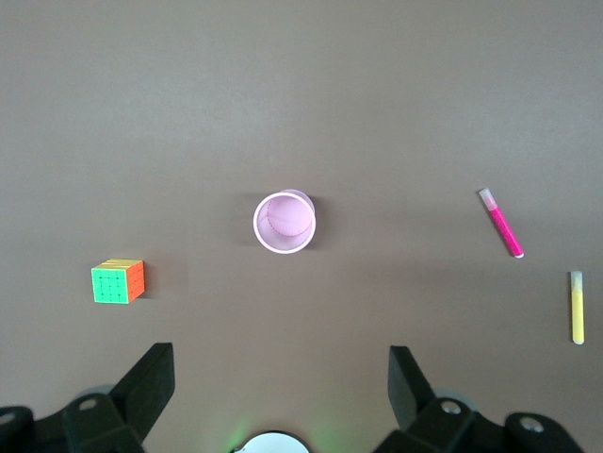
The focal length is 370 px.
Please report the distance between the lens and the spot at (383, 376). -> Looking through the camera, the spot at (383, 376) is about 26.4 inches away.
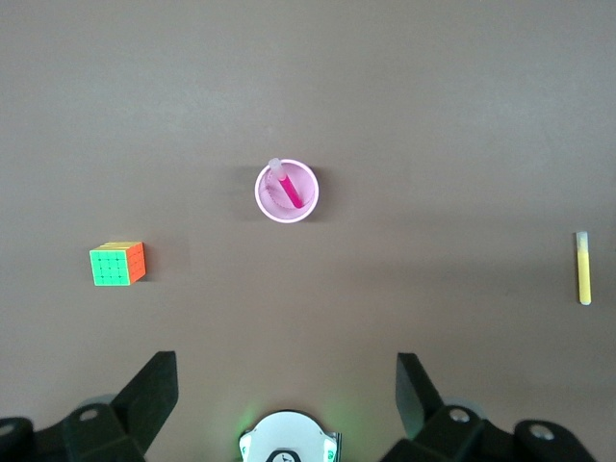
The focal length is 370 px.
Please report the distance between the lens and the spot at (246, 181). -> Looking through the camera, the spot at (246, 181) is about 24.5 inches away.
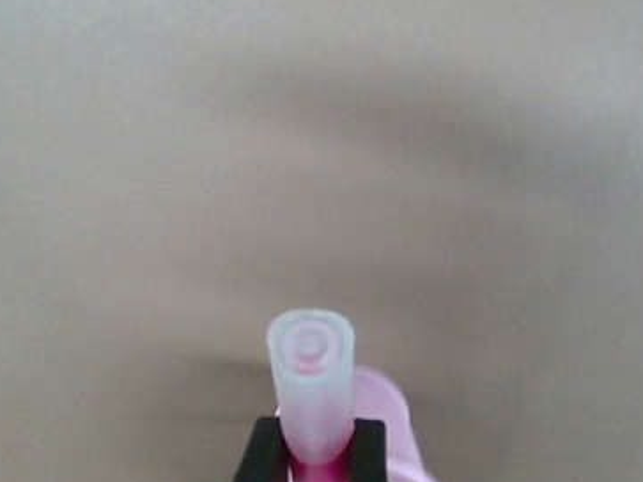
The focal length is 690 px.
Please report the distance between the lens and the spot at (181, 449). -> Looking through the camera, the spot at (181, 449) is about 16.5 inches away.
